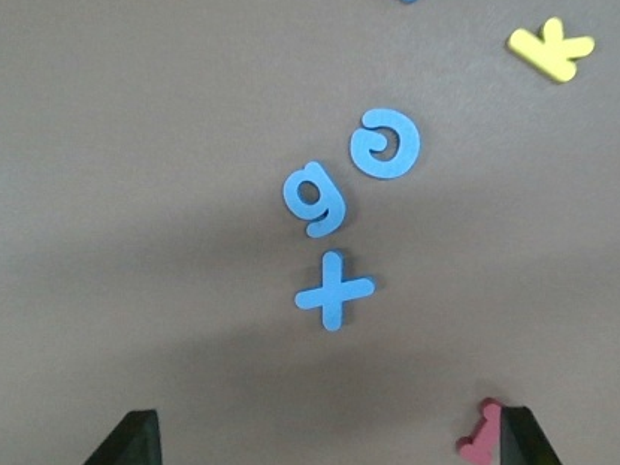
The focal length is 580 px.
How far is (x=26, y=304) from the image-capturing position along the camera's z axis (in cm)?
29.9

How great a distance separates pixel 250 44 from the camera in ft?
0.88

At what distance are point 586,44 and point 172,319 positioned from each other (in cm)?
23.2

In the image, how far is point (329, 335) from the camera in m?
0.28

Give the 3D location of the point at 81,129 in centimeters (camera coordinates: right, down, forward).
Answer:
(-10.7, -4.9, 28.3)

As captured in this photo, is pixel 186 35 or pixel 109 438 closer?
pixel 109 438

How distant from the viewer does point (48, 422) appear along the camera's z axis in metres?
0.31

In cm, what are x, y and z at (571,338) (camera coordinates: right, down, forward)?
(12.5, 5.1, 26.8)

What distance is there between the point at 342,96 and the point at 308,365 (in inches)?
5.12

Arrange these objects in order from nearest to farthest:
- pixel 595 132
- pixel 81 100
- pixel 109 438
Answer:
pixel 109 438 → pixel 595 132 → pixel 81 100

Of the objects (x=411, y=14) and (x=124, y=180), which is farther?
(x=124, y=180)

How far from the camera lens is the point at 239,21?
266mm

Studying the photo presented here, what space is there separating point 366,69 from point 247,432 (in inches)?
7.33

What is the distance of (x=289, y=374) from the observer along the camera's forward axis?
28.8 cm

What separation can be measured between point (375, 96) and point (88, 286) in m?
0.17

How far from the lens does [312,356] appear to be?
11.23 inches

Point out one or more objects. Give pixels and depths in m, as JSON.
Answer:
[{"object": "pink letter", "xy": [481, 434], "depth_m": 0.274}]

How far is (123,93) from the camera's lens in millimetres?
278
